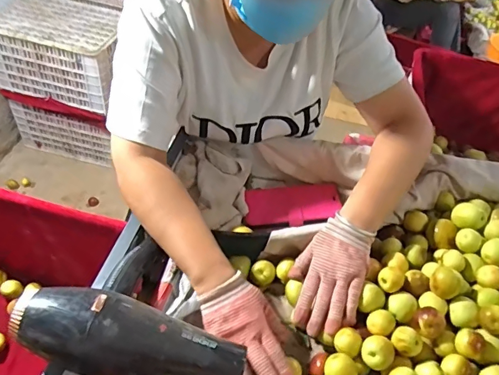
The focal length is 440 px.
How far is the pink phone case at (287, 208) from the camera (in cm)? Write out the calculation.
Edges: (246, 214), (341, 206)
Real size ≈ 16.9 cm
Apparent size = √((341 − 246)² + (214 − 206)²) = 95 px
Distance from the camera = focal length × real size ÷ apparent size = 440 × 16.9 ÷ 95 = 78.3 cm
